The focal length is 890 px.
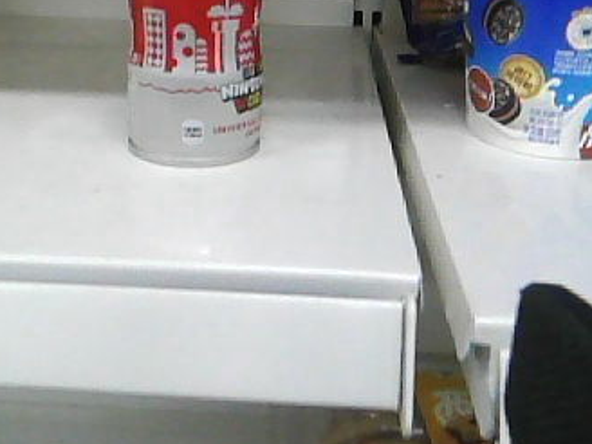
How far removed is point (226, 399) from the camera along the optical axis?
255 millimetres

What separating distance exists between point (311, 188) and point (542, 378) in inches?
8.19

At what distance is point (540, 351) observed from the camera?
0.350ft

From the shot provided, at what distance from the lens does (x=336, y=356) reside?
0.823 feet

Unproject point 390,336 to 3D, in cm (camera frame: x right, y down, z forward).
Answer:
(2.5, 3.1, 24.9)

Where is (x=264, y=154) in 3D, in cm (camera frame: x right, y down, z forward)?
(-1.2, -2.6, 34.3)

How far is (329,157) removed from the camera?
341 mm

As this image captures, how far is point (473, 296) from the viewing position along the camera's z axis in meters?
0.24

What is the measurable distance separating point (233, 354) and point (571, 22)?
0.17 m

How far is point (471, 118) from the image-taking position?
365 millimetres

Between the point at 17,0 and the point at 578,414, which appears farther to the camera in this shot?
the point at 17,0

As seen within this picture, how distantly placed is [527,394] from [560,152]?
0.25 metres

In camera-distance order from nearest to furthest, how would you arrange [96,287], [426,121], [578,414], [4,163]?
[578,414]
[96,287]
[4,163]
[426,121]

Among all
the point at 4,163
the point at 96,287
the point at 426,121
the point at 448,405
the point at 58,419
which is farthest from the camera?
the point at 58,419

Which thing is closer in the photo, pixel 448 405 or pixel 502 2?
pixel 502 2

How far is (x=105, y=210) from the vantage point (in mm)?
288

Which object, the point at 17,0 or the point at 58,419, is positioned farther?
the point at 58,419

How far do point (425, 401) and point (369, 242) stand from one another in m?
0.30

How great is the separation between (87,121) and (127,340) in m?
0.15

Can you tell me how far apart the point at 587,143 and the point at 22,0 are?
380mm

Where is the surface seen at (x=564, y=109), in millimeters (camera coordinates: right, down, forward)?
(99, -42, 335)

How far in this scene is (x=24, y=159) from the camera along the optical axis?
329 mm

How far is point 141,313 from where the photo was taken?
25.0 centimetres
